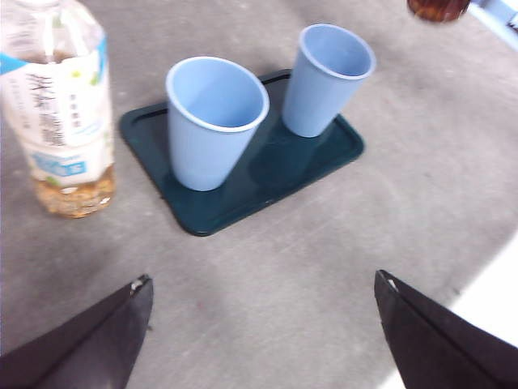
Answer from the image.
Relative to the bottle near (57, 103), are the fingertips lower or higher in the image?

In the image, the fingertips appear lower than the bottle near (57, 103).

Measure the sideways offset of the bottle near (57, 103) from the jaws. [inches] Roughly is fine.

It's 5 in to the left.

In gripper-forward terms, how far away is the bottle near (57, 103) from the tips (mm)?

116 mm more.

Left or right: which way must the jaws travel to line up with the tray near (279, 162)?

right

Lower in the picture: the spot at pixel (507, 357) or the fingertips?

In the picture, the spot at pixel (507, 357) appears lower than the fingertips.

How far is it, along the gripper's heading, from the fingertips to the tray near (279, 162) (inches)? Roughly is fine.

About 12 in, forward only.

